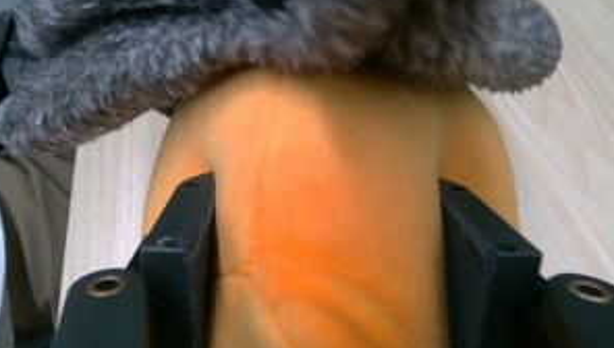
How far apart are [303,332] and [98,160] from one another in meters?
0.180

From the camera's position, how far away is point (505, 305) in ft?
0.241

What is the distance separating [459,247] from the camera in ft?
0.264

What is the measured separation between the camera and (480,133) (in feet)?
0.376

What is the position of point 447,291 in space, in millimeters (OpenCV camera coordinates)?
(25, 21, 85)

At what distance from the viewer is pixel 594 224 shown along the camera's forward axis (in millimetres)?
207

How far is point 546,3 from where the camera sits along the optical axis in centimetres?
29.4

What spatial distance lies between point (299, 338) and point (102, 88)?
3.05 inches

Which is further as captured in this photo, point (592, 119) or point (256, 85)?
point (592, 119)

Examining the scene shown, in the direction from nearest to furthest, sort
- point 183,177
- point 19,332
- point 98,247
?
point 183,177 < point 98,247 < point 19,332

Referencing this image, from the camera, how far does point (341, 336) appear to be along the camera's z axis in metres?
0.072

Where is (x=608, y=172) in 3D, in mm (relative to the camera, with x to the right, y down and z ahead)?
(142, 0, 223)

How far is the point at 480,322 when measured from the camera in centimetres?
7.5

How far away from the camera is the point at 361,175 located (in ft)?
0.267

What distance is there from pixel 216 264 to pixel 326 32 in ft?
0.155

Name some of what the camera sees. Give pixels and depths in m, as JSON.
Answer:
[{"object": "orange plush toy", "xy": [332, 268], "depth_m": 0.075}]

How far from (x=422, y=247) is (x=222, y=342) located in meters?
0.039

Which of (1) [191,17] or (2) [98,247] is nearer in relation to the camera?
(1) [191,17]
